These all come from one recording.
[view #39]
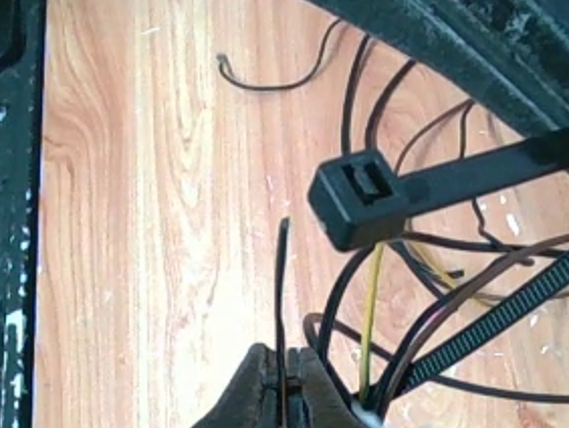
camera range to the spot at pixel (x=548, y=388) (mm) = 264
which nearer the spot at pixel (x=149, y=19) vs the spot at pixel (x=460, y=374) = spot at pixel (x=460, y=374)
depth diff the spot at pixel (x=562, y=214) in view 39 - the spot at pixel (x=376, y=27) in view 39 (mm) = 179
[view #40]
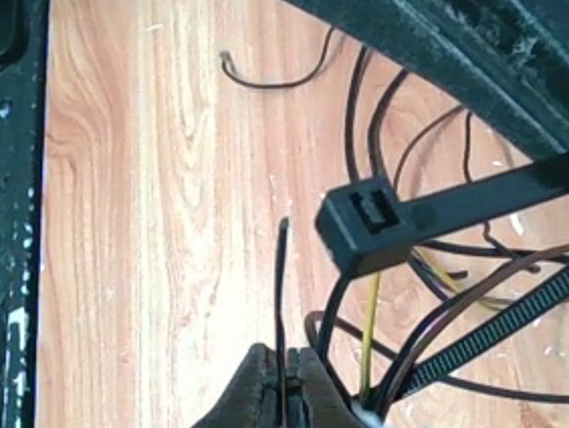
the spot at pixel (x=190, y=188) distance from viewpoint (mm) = 352
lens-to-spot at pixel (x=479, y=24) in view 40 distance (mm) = 91
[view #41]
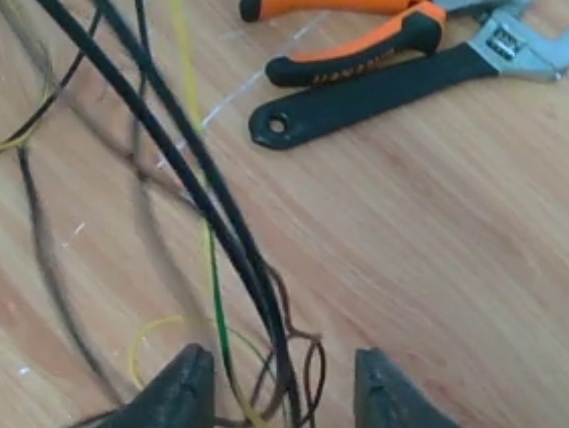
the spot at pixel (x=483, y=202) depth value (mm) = 369
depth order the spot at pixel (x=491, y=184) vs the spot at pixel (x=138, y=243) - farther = spot at pixel (x=491, y=184)
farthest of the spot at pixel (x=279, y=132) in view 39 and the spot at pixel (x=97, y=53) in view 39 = spot at pixel (x=97, y=53) in view 39
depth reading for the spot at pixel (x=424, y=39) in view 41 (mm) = 387
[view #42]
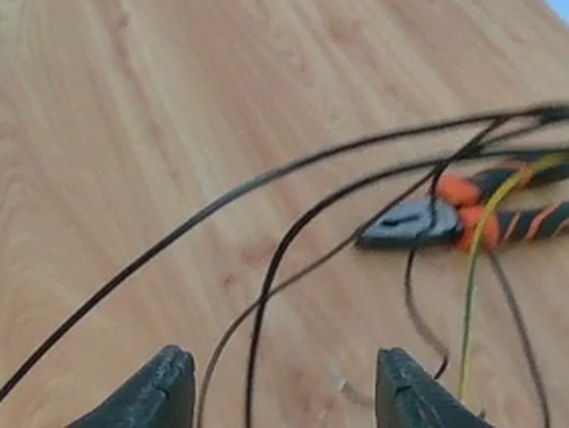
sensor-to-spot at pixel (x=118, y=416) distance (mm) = 103
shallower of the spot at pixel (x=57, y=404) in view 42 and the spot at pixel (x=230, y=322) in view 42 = spot at pixel (x=57, y=404) in view 42
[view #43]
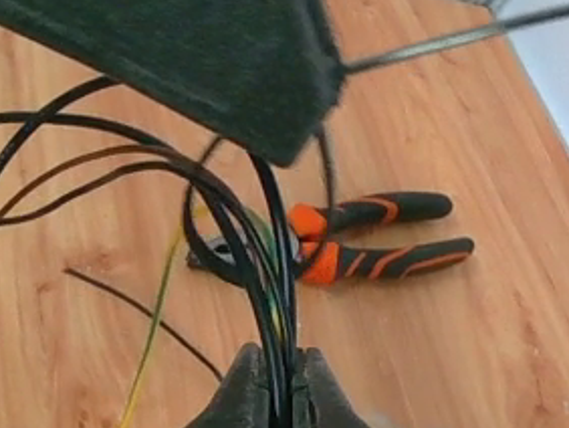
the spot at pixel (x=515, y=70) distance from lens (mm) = 733
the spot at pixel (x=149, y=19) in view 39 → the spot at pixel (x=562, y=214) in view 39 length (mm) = 230
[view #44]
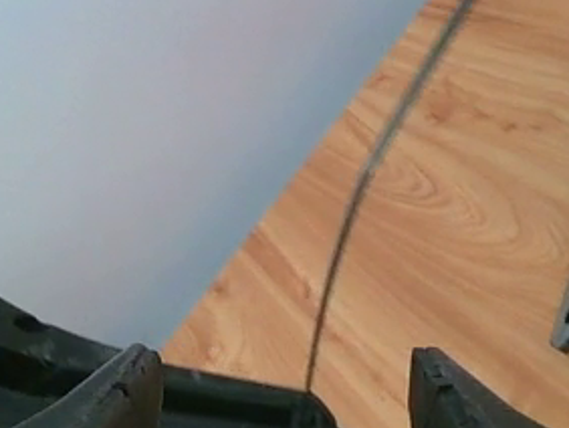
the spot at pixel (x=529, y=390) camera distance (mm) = 427
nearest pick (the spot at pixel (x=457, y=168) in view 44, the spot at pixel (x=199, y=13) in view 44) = spot at pixel (x=457, y=168) in view 44
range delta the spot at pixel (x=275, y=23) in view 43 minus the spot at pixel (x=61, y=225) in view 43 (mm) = -314
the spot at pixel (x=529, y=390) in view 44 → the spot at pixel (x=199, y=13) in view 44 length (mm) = 396
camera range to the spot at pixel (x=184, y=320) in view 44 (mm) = 745
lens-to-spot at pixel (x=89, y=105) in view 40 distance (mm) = 396
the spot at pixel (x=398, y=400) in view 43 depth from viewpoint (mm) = 438
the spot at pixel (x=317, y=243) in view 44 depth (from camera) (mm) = 619
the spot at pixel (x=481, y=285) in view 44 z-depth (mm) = 487
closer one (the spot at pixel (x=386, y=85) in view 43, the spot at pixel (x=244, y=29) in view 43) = spot at pixel (x=244, y=29) in view 43
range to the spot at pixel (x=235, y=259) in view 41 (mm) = 320
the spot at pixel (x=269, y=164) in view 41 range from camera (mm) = 353
